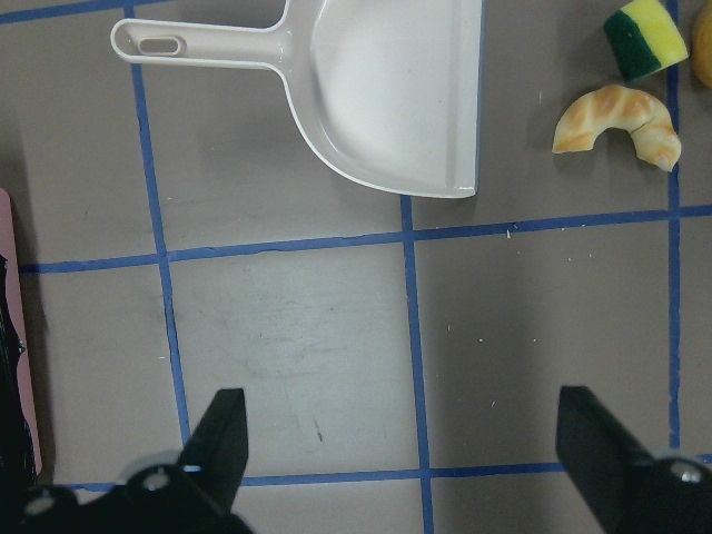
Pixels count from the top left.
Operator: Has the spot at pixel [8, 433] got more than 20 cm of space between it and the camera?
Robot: yes
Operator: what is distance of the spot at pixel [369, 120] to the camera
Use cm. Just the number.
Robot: 47.1
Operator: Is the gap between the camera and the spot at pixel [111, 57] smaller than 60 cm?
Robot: yes
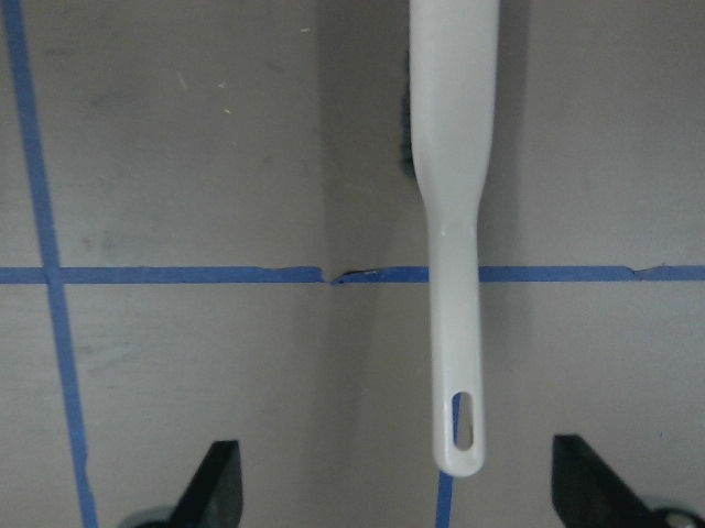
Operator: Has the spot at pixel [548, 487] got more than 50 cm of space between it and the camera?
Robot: no
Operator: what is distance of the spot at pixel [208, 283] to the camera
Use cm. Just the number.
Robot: 30.1
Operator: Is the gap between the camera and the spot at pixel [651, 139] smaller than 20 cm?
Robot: no
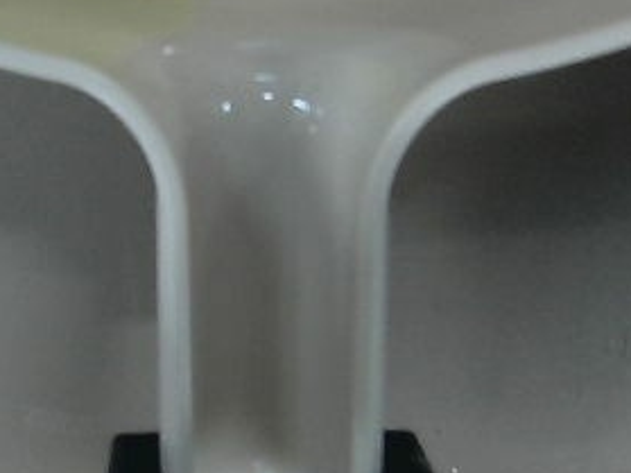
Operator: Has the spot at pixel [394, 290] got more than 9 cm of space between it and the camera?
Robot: yes
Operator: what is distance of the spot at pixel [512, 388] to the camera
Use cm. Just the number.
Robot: 23.2
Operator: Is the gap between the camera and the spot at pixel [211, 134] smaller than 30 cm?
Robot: yes
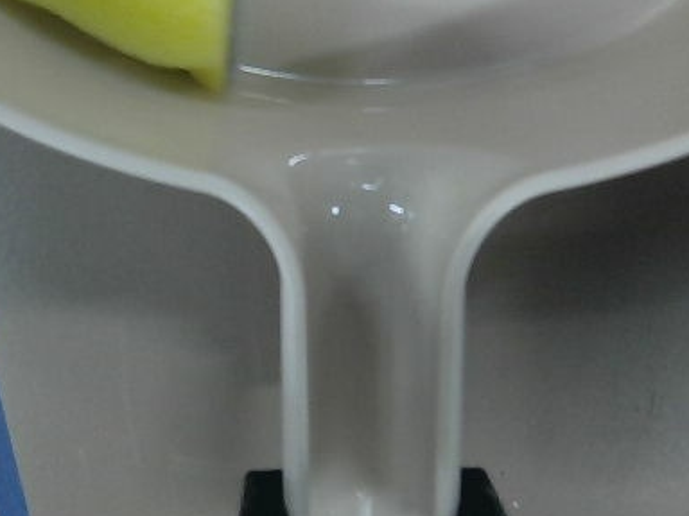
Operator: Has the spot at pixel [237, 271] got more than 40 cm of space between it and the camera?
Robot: no
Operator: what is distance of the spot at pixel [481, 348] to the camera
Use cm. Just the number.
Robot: 21.5
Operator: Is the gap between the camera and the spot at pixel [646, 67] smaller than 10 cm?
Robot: no
